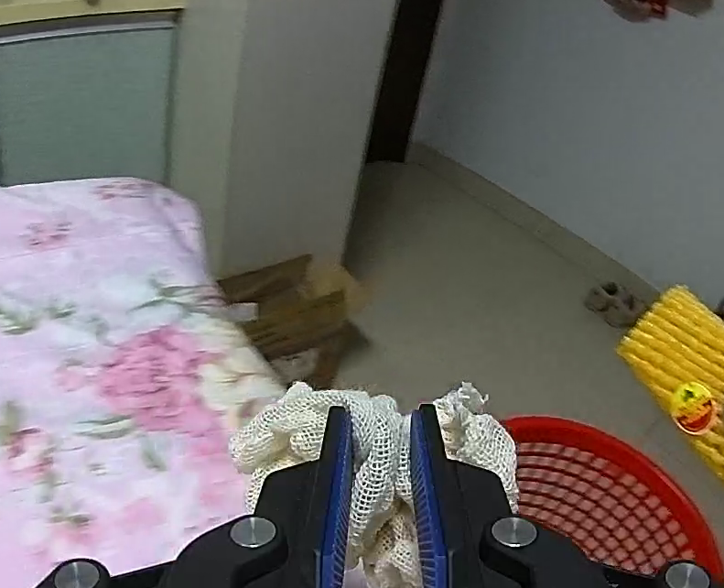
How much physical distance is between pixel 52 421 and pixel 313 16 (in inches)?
33.05

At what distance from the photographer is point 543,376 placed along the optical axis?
145.2 cm

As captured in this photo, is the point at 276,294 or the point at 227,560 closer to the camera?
the point at 227,560

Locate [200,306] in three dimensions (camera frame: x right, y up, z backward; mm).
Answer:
(-109, -8, -370)

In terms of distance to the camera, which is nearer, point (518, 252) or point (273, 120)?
point (273, 120)

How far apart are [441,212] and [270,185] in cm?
118.4

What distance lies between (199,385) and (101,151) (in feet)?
3.091

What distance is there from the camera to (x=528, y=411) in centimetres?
133.5

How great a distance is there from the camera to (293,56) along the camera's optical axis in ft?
3.014

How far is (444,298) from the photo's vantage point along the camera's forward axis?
1.666 metres

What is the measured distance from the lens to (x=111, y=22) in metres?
0.910

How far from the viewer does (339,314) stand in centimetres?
115.6

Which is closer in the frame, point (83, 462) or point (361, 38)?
point (83, 462)

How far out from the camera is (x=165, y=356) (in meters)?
0.318

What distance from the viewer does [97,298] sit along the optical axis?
1.152 feet

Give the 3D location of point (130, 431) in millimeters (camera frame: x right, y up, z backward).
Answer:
(-118, -70, -265)

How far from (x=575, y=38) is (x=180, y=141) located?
1455 millimetres

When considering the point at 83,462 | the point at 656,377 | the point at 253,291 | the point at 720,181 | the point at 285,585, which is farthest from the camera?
the point at 720,181

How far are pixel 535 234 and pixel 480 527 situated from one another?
218.1cm

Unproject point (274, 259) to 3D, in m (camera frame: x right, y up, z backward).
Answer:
(-0.186, 0.073, -1.187)

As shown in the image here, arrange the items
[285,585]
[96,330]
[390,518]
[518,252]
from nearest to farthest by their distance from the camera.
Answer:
[285,585], [390,518], [96,330], [518,252]

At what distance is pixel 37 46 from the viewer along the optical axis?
33.12 inches

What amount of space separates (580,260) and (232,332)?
1.885 meters
